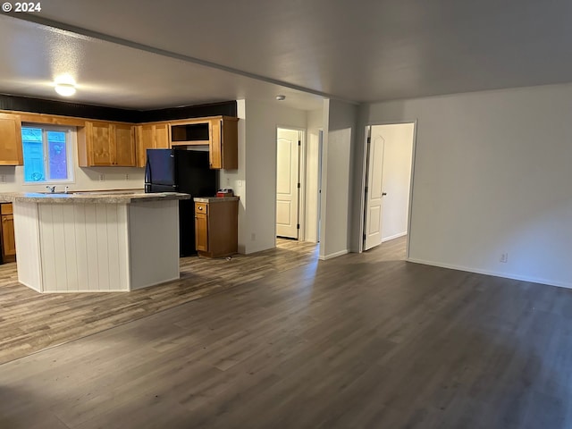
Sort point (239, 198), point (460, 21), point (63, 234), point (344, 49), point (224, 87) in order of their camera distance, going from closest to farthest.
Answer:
point (460, 21) < point (344, 49) < point (63, 234) < point (224, 87) < point (239, 198)

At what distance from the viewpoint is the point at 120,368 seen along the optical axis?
2.71 metres

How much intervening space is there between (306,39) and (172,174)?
3.48 meters

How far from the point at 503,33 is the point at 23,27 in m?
3.47

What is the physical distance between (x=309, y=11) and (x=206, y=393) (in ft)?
8.19

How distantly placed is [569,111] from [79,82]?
5840 mm

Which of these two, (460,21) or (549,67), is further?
(549,67)

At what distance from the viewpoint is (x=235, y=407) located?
2.31 m

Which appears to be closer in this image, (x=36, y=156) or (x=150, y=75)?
(x=150, y=75)

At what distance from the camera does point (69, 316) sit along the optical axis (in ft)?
11.7

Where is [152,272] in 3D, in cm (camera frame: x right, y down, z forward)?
(-155, 67, 452)

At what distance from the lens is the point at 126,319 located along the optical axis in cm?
354

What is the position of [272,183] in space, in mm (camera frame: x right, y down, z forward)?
(-229, -509, 6449)

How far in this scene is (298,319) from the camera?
362 cm

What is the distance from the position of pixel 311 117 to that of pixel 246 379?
5.33 meters

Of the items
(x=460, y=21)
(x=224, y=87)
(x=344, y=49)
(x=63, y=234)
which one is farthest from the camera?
(x=224, y=87)

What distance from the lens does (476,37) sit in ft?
9.66

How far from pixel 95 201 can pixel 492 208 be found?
15.7ft

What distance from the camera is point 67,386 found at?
8.14 ft

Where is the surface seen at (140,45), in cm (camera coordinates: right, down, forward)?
(-121, -141, 324)

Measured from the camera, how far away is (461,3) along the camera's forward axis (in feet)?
7.66

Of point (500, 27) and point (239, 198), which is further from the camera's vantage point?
point (239, 198)

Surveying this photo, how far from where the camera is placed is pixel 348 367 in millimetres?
2781
